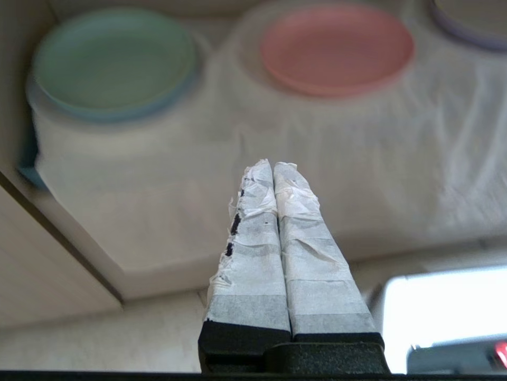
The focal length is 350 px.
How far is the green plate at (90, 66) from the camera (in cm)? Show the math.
True size ≈ 19.9 cm
Endpoints: (36, 81), (191, 39)
Apparent size = √((191 - 36)² + (81 - 39)²) = 161 px
Distance = focal length × true size / apparent size = 350 × 19.9 / 161 = 43.3 cm
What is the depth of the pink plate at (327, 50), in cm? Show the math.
True size ≈ 19.9 cm
Endpoints: (261, 53), (413, 47)
Apparent size = √((413 - 261)² + (53 - 47)²) = 152 px
Distance = focal length × true size / apparent size = 350 × 19.9 / 152 = 45.8 cm
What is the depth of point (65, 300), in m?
0.65
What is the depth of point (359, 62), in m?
0.46
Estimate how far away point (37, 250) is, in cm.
48.9
